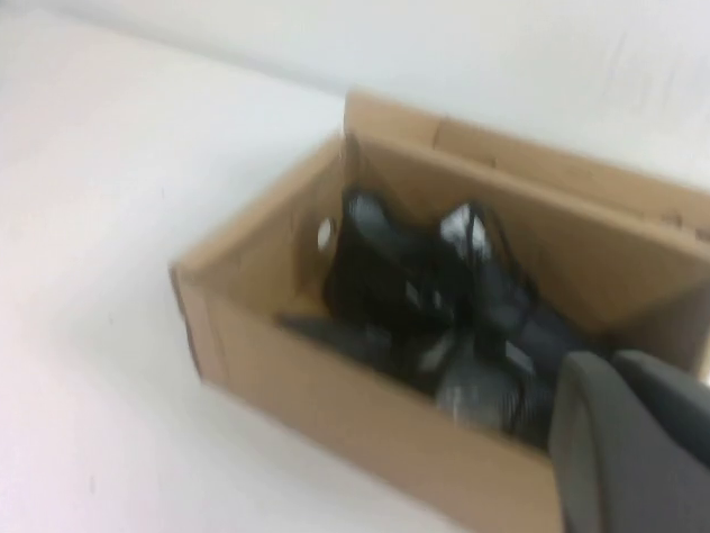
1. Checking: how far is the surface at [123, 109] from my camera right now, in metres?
About 0.861 m from the camera.
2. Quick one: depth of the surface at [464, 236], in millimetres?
That's 502 mm.
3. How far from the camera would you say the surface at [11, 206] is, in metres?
It's roughly 0.709 m from the lens.
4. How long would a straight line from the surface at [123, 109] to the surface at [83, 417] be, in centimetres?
47.8 cm
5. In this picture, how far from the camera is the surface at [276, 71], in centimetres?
It's roughly 92.3 cm from the lens.
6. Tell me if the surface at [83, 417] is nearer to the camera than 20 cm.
No
